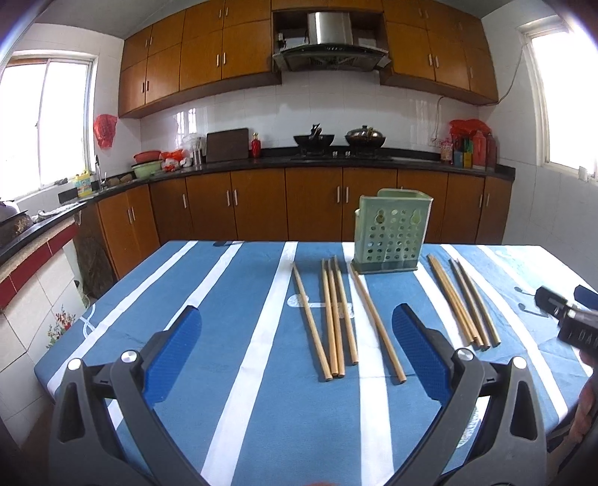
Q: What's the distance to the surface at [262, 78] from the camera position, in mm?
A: 1489 mm.
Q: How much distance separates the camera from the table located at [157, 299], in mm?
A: 335 mm.
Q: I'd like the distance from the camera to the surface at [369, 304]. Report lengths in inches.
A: 12.6 in.
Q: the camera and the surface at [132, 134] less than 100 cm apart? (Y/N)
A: N.
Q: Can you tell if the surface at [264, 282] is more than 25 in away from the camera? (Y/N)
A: N.
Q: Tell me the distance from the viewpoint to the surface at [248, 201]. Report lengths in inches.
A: 60.9 in.
